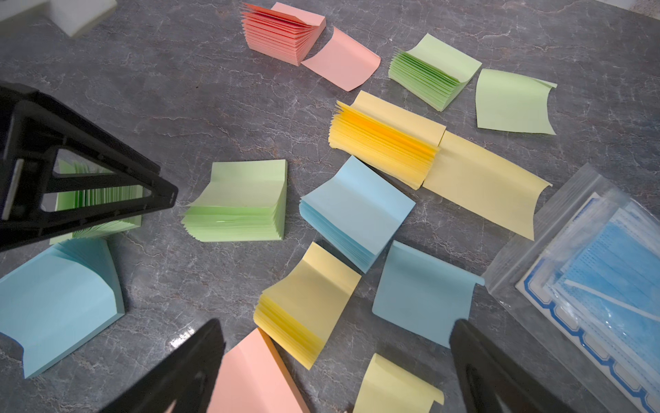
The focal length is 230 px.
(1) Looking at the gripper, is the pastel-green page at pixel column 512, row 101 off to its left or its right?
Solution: right
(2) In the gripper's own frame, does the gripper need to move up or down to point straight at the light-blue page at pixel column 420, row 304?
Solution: down
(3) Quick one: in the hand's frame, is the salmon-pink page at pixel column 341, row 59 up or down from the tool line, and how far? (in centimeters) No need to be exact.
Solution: up: 11 centimetres
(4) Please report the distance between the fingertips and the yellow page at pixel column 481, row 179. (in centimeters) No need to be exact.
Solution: about 21 centimetres
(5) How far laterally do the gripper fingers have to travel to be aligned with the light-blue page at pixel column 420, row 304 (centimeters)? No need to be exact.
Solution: right: 7 centimetres
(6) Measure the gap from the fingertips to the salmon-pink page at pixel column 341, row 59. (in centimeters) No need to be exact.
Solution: about 31 centimetres
